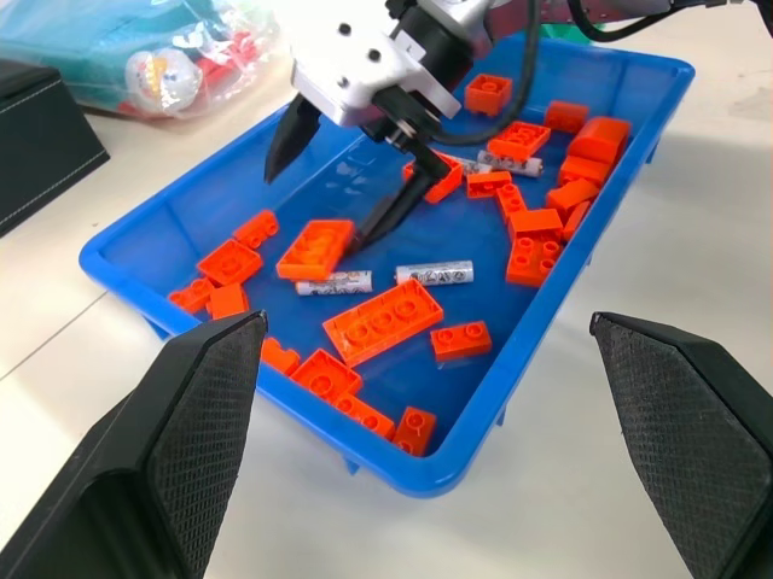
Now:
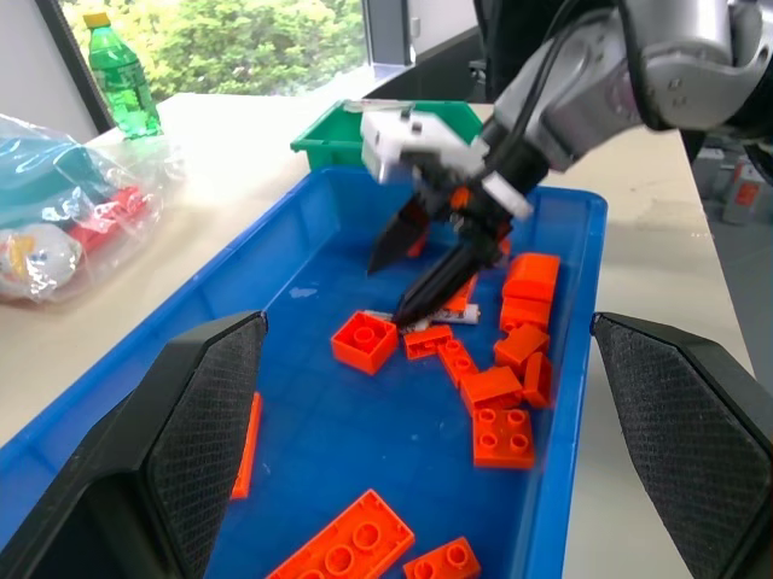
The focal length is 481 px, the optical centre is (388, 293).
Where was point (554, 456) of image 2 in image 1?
[567, 255]
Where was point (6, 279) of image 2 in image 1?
[144, 94]
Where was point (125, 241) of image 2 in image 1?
[238, 78]
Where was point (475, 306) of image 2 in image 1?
[538, 160]
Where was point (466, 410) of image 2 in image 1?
[509, 238]
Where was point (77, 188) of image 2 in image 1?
[201, 23]
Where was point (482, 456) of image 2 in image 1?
[513, 271]
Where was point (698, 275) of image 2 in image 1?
out of view
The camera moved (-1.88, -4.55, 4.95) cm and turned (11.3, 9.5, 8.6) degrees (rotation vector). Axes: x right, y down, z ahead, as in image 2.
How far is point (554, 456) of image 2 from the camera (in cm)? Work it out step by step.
Match in image 1: (567, 255)
Lens distortion: small
Corrected for the turn = (567, 255) rotated by (-11.3, -9.5, -8.6) degrees = (480, 330)
Parallax in y = 330 − 456 = -126 px
Pixels from centre = 330 − 293 = 37 px
Depth = (focal length × move down − pixels from centre × move ahead) / parallax = (481 × (-4.55) − 37 × 4.95) / (-126) = (-2188.55 − 183.15) / (-126) = -2371.7 / (-126) = 18.8 cm
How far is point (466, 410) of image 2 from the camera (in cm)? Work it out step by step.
Match in image 1: (509, 238)
Lens distortion: small
Corrected for the turn = (509, 238) rotated by (-11.3, -9.5, -8.6) degrees = (424, 322)
Parallax in y = 322 − 410 = -88 px
Pixels from centre = 322 − 293 = 29 px
Depth = (focal length × move down − pixels from centre × move ahead) / parallax = (481 × (-4.55) − 29 × 4.95) / (-88) = (-2188.55 − 143.55) / (-88) = -2332.1 / (-88) = 26.5 cm
